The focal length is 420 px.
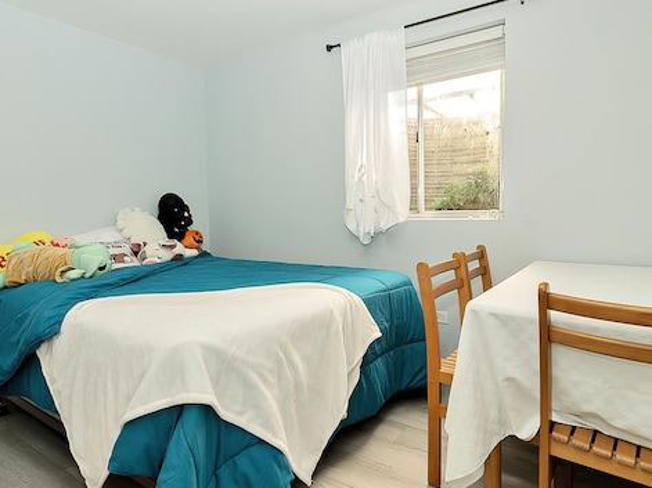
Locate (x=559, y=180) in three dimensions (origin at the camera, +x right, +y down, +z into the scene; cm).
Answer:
(122, -34, 223)

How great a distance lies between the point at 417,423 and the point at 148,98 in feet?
9.84

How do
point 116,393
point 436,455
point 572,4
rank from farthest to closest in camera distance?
point 572,4 → point 436,455 → point 116,393

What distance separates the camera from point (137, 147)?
3.24 m

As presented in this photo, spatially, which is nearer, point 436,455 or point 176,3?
point 436,455

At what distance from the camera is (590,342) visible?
1.02 m

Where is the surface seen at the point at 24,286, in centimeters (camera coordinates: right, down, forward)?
(-150, 21, 209)

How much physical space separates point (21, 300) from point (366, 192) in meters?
1.92

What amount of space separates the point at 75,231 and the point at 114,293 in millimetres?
1288

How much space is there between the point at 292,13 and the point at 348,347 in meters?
2.17

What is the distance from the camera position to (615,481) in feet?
5.32

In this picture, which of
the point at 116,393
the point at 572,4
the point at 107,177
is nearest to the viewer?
the point at 116,393

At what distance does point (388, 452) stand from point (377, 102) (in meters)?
1.96

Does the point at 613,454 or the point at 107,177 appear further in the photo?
the point at 107,177

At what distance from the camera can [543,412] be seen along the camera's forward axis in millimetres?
1122

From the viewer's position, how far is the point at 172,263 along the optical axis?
2.68m

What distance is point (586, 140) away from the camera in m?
2.14

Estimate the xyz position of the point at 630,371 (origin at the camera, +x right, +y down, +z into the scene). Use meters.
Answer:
(0.72, 0.30, 1.03)

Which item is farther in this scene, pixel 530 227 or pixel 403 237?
pixel 403 237

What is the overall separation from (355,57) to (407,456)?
7.61ft

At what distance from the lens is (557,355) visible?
1.12m

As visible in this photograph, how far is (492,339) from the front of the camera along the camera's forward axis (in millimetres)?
1238

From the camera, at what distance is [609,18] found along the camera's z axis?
2.04 m
